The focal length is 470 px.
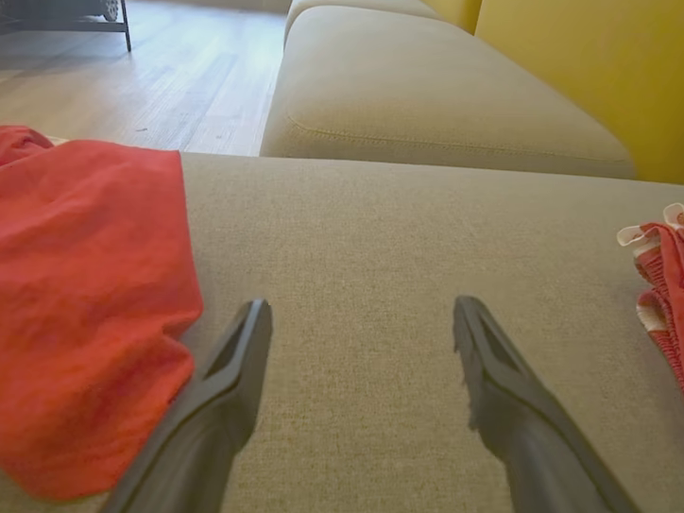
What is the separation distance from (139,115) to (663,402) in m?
1.451

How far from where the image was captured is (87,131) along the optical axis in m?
1.239

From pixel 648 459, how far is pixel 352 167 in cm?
30.5

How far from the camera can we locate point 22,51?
173.2 cm

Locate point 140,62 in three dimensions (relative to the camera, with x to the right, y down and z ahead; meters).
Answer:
(-0.776, -0.746, 1.760)

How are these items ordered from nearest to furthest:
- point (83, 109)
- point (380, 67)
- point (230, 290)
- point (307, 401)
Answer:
point (307, 401)
point (230, 290)
point (380, 67)
point (83, 109)

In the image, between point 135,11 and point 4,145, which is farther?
point 135,11

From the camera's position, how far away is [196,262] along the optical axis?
0.288 meters

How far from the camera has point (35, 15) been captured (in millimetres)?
1997

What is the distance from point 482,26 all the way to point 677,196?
1.037 meters

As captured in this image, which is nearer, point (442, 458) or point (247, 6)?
point (442, 458)

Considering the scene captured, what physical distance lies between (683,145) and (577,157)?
0.137 m

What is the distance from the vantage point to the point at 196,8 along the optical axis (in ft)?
8.859

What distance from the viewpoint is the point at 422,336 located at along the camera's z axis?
0.249 metres

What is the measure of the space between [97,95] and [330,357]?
153.7cm

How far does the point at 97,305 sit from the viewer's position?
0.645 ft

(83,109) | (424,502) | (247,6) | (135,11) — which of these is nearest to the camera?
(424,502)

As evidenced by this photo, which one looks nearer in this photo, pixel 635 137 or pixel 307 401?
pixel 307 401

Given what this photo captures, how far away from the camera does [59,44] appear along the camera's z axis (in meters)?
1.848

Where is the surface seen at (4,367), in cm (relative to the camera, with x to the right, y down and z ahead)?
(-12.4, 4.1, 17.2)

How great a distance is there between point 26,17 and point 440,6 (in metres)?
1.774

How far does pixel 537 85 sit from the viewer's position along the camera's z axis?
846 mm

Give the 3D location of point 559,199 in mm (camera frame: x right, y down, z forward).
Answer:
(191, -50, 399)
